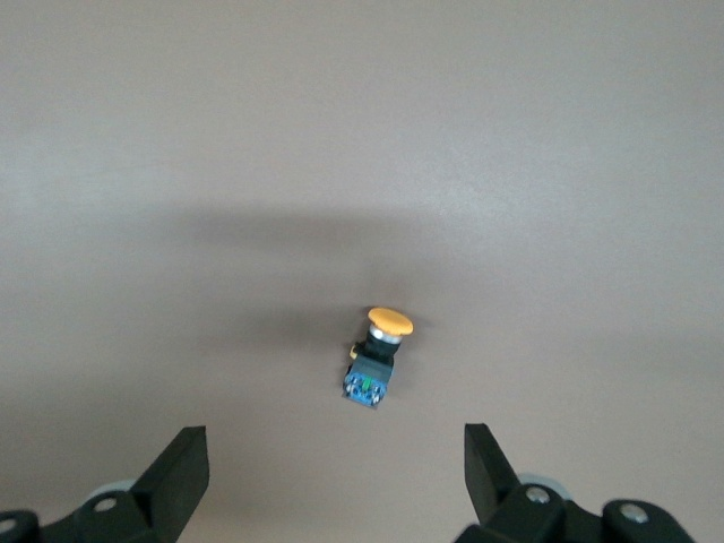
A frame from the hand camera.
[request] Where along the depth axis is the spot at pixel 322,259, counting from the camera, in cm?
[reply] ~38.1 centimeters
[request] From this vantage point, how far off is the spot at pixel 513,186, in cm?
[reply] ~36.1 centimeters
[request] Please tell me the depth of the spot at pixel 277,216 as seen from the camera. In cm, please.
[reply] ~37.8 centimeters
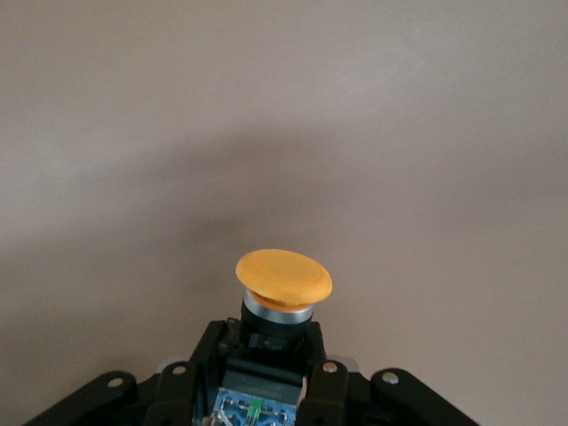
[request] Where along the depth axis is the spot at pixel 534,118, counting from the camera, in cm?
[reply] ~31.7 centimeters
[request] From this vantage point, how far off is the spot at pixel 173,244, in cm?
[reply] ~37.7 centimeters
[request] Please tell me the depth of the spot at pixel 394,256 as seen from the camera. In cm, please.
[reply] ~36.4 centimeters
